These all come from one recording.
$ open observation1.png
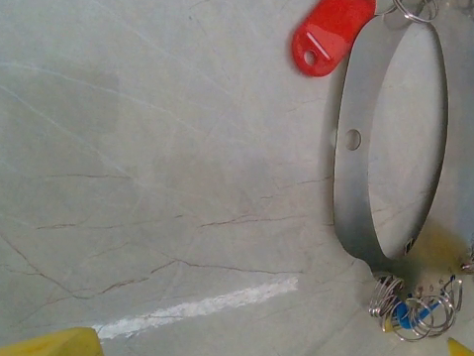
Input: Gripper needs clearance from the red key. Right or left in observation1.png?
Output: Left
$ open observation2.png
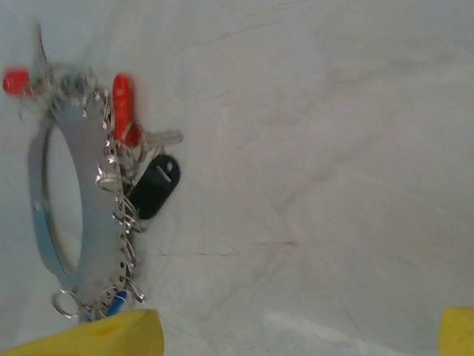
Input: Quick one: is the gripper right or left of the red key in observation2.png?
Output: Right
